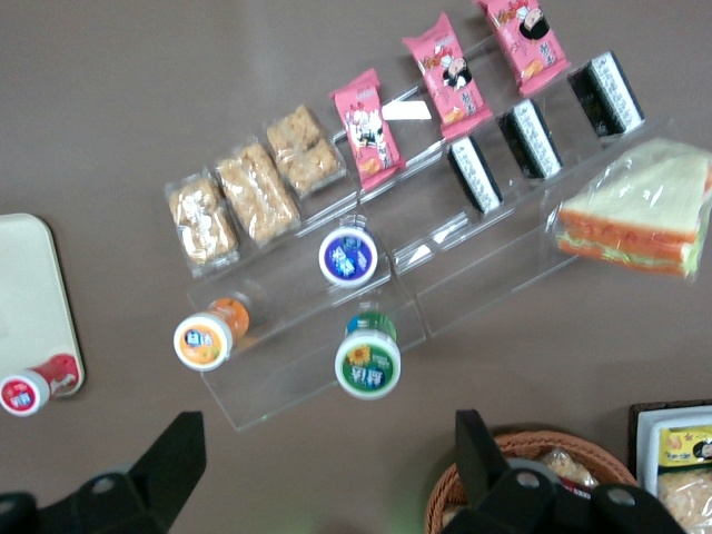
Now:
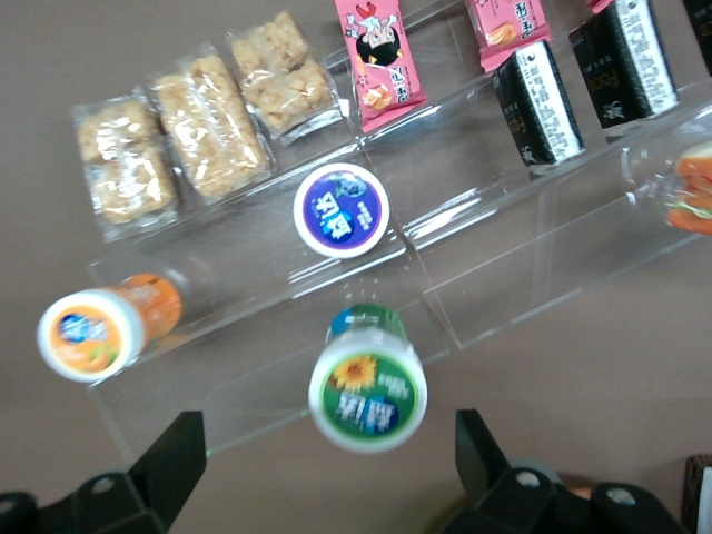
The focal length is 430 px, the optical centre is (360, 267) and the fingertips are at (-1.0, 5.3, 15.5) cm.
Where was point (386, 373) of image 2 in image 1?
[376, 354]
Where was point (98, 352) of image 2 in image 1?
[207, 352]
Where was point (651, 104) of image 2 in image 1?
[544, 170]
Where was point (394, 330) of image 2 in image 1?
[383, 329]
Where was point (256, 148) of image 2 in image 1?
[289, 205]
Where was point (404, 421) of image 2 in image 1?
[388, 380]
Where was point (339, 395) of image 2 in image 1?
[351, 368]
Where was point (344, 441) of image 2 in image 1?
[356, 393]
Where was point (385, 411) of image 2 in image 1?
[377, 375]
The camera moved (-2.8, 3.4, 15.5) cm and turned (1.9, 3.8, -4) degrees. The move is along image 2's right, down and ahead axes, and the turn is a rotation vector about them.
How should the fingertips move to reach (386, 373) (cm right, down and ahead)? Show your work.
Same point in image 1: (376, 354)
Lens distortion: small
With the camera's turn undone = (376, 354) rotated by (-1.9, -3.8, 4) degrees = (341, 369)
Shift in x = 341 - 386 = -45 px
Pixels from centre = 341 - 360 = -19 px
Depth = (focal length * move right - pixels from centre * move ahead) / shift = (430 * (-2.8) - (-19) * 15.5) / (-45) = (-1204 - (-294.5)) / (-45) = -909.5 / (-45) = 20.2 cm
Right of the camera = (x - centre x) * depth / focal length = (386 - 360) * 20.2 / 430 = 1.2 cm
Down from the camera = (y - centre y) * depth / focal length = (373 - 267) * 20.2 / 430 = 5.0 cm
From the fingertips = (right, down, depth) - fingertips = (1.2, 5.0, 20.2) - (-1.0, 5.3, 15.5) = (2.2, -0.3, 4.7) cm
If I closed now, would that point be between the fingertips? no
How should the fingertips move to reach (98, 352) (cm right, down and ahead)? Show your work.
Same point in image 1: (207, 352)
Lens distortion: small
With the camera's turn undone = (207, 352) rotated by (-1.9, -3.8, 4) degrees = (167, 357)
Shift in x = 167 - 98 = 69 px
Pixels from centre = 167 - 360 = -193 px
Depth = (focal length * move right - pixels from centre * move ahead) / shift = (430 * (-2.8) - (-193) * 15.5) / 69 = (-1204 - (-2991.5)) / 69 = 1787.5 / 69 = 25.9 cm
Right of the camera ~ -16.0 cm
Down from the camera ~ 5.1 cm
From the fingertips = (right, down, depth) - fingertips = (-16.0, 5.1, 25.9) - (-1.0, 5.3, 15.5) = (-15.0, -0.2, 10.4) cm
If I closed now, would that point be between the fingertips? no
